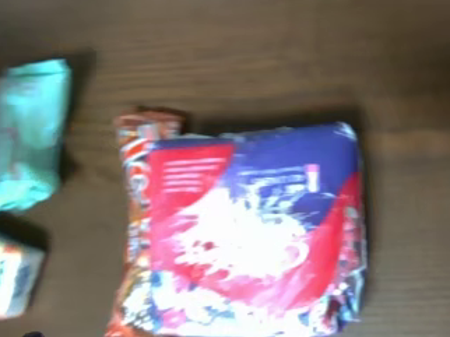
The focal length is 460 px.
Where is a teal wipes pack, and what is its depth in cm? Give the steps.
Pixel: (28, 97)
Edges: (15, 212), (35, 64)
Apparent size = sqrt((35 - 15)^2 + (212 - 64)^2) = 149 px
Real size: about 11.6 cm
Distance = focal length * real size / apparent size = 460 * 11.6 / 149 = 35.8 cm
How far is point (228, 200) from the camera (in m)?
0.262
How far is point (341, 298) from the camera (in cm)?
25.5
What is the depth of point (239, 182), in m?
0.262
